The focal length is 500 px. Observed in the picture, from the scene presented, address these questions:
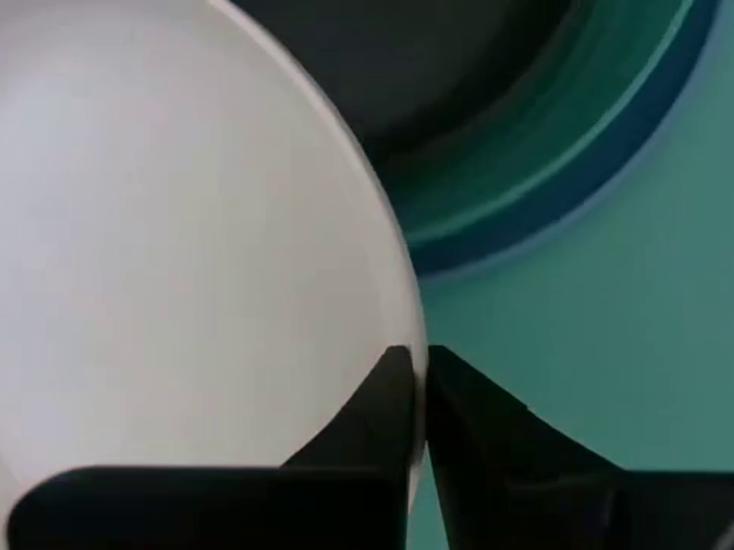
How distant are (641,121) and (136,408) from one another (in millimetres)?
193

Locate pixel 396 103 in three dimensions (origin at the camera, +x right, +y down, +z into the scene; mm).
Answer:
(11, -63, 183)

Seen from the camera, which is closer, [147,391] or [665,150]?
[147,391]

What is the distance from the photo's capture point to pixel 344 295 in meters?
0.12

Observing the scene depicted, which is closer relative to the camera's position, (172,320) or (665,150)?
(172,320)

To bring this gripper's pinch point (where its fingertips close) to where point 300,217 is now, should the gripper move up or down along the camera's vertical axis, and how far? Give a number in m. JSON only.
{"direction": "up", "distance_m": 0.034}

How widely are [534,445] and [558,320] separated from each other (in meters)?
0.14

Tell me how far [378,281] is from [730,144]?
169mm

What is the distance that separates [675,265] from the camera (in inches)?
7.54

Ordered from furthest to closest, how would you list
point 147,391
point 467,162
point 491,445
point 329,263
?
point 467,162
point 147,391
point 329,263
point 491,445

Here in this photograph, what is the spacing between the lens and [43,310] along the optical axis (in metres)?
0.15

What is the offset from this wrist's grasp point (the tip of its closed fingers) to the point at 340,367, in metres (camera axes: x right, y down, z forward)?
(-0.017, 0.002, 0.011)

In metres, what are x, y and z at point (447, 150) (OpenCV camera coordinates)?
(0.028, -0.043, 0.173)

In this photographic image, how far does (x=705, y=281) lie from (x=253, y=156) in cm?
17.6

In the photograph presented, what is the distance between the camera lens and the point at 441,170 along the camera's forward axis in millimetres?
171

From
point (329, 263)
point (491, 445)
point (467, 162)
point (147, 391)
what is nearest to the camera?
point (491, 445)

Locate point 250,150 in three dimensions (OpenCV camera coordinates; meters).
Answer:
(-0.028, -0.029, 0.117)

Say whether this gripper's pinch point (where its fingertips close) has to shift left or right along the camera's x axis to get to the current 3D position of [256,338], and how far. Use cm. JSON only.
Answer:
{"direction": "left", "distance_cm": 3.9}

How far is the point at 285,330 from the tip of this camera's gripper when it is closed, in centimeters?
3.5

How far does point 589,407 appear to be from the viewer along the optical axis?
0.19 meters

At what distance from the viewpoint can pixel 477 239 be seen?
16.9 cm

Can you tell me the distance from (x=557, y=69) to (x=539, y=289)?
81 millimetres

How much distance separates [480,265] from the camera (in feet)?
0.57

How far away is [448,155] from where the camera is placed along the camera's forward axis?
0.17 meters

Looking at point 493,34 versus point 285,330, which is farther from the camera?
point 493,34

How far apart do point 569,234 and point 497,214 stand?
0.05 meters

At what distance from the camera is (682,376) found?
0.19 metres
